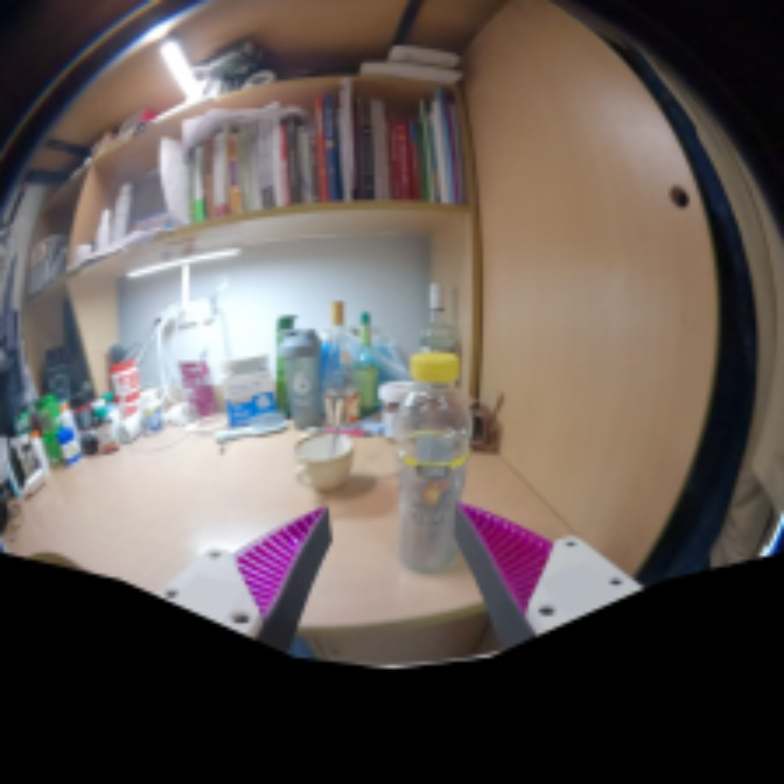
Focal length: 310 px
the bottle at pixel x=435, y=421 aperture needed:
5 cm
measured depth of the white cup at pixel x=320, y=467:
42 cm
